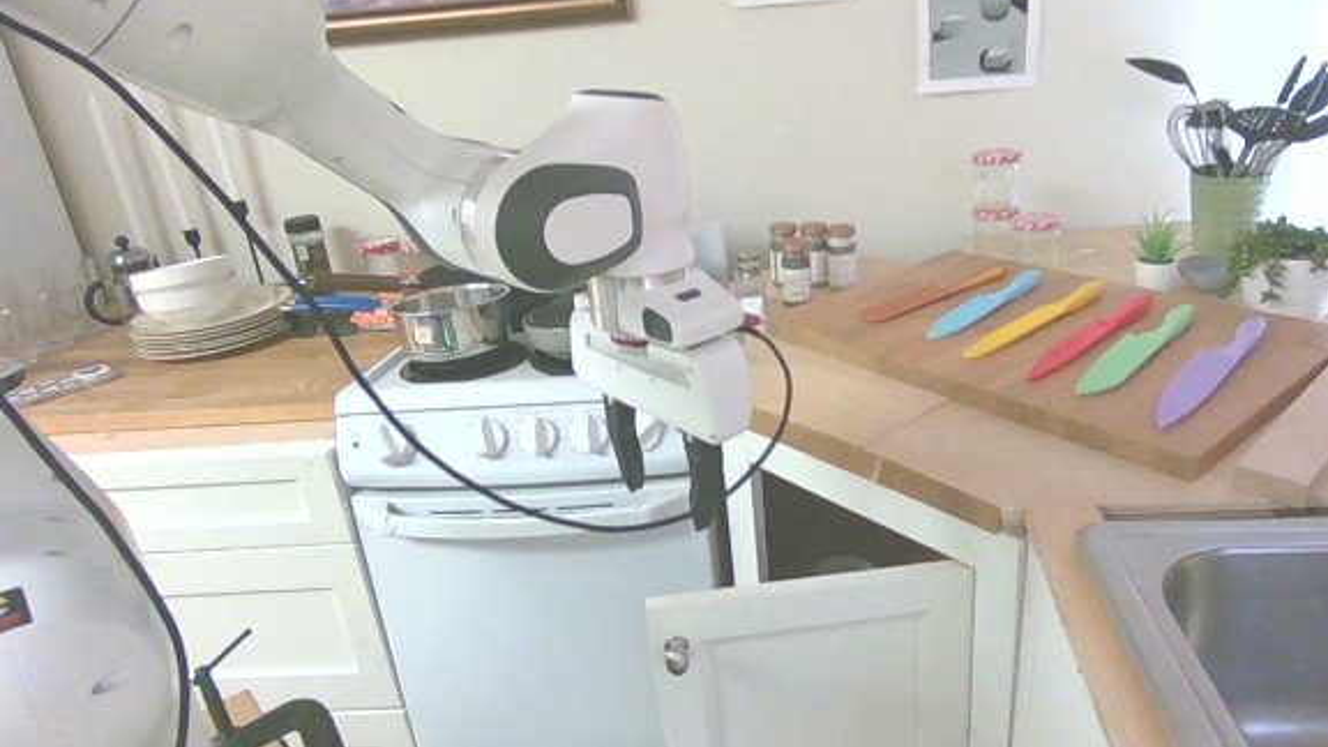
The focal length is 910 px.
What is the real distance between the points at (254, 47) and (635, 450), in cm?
45.7
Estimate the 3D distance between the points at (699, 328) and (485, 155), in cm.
19.3
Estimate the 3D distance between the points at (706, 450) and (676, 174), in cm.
22.0
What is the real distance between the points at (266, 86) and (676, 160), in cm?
28.1
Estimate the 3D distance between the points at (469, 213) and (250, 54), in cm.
17.8
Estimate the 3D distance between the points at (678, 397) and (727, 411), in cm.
4.5
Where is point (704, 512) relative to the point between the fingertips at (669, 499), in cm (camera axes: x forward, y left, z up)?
-3.6, -3.2, -0.7
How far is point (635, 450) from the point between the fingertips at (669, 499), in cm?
5.4
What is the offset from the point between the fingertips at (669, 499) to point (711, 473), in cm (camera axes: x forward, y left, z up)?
-5.2, -3.8, 2.8
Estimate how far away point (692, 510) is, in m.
0.757
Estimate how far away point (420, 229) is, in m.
0.657
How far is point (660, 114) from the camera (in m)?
0.651
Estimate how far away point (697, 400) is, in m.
0.684
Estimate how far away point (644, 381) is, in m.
0.733
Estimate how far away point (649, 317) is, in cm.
66.8
